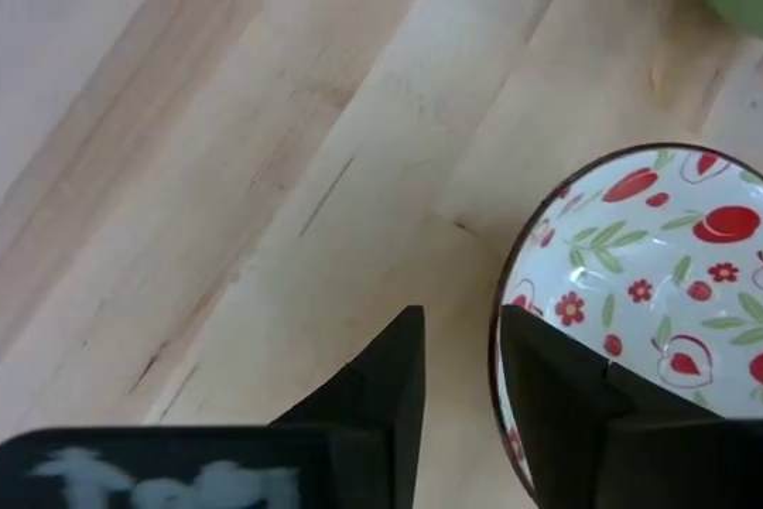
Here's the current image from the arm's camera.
Tool tip moves 6 in along its heading. Still short of the patterned mini bowl located at (673, 306) afterwards? Answer yes or no. No.
Figure out whether the patterned mini bowl located at (673, 306) lies left or right of the hand. Right.
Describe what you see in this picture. A black gripper is over a light wooden surface, with one of its fingers overlapping a white bowl decorated with red fruit, flowers and green leaves, and part of a green object shows in the top right corner.
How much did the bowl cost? The photo doesn't show what the bowl cost, so I can't tell.
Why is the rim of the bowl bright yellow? The bowl's rim isn't yellow; it's dark brown.
